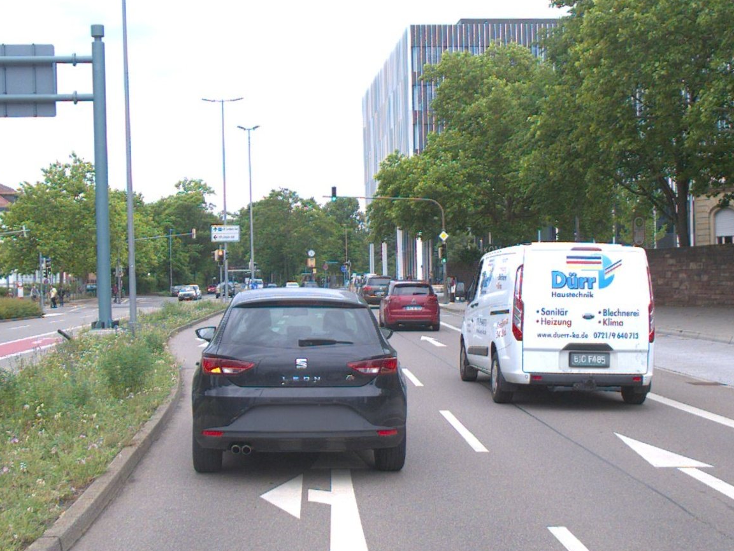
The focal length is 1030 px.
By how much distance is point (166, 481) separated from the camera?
7968 mm

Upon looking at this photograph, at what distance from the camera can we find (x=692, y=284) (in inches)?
1594

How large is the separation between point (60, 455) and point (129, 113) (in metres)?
24.1

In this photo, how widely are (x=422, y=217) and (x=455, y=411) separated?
5284cm

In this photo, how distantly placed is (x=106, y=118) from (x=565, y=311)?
1711 centimetres

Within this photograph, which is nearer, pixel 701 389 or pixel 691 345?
pixel 701 389

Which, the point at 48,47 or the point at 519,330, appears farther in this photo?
the point at 48,47

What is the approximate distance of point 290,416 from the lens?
7272mm

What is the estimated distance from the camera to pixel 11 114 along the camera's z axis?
2604 cm

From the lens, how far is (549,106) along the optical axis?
37.0 metres

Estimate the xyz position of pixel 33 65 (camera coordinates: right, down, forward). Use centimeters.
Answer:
(-845, -507, 2591)

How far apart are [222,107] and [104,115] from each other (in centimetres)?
3868

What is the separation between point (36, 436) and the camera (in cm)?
909

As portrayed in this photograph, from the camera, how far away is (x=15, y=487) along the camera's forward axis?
7093 mm

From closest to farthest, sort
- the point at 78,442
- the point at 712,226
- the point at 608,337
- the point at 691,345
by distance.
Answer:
the point at 78,442 < the point at 608,337 < the point at 691,345 < the point at 712,226

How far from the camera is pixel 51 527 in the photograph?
19.7ft

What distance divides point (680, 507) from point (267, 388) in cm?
296

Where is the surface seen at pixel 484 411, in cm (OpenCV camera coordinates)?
(141, 157, 1244)

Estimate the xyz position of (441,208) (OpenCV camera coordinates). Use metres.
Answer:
(4.62, -3.97, 63.76)

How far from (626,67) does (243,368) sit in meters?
31.0

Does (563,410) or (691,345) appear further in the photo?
(691,345)

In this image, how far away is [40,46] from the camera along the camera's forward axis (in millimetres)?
26150

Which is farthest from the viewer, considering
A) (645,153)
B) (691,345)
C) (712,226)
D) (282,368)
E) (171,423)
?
(712,226)
